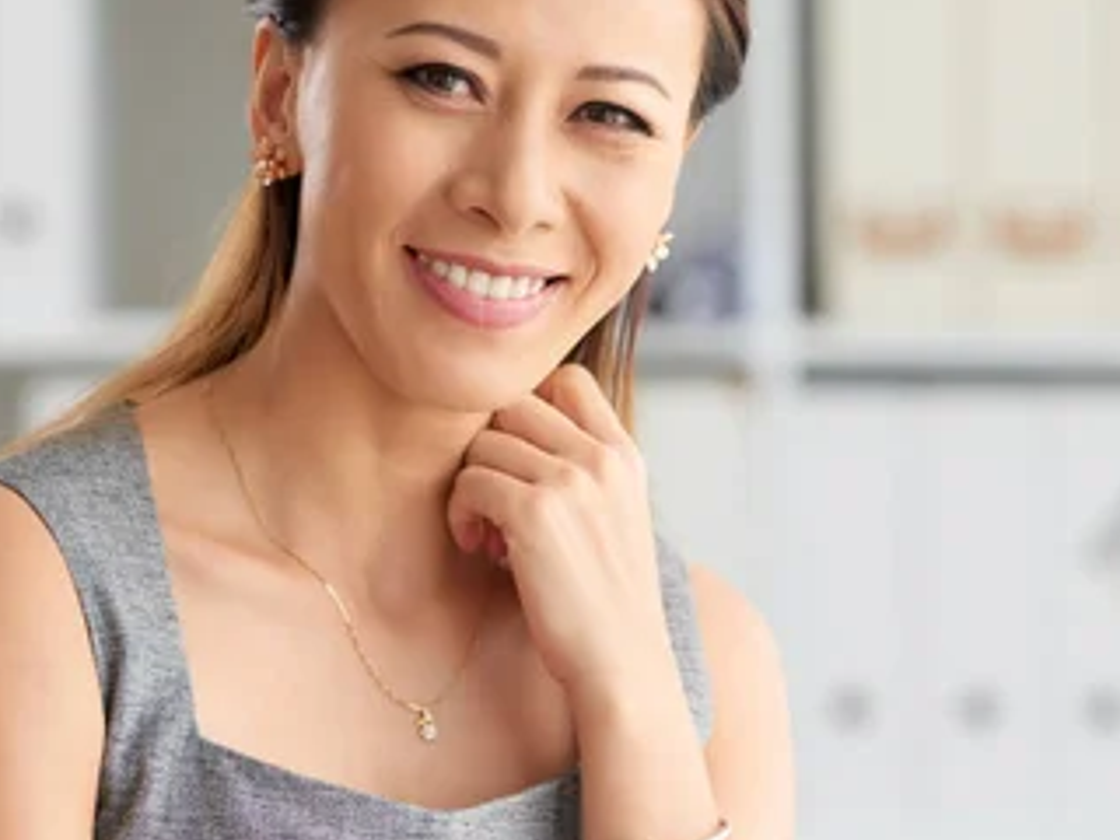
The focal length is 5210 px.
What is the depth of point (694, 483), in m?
5.50
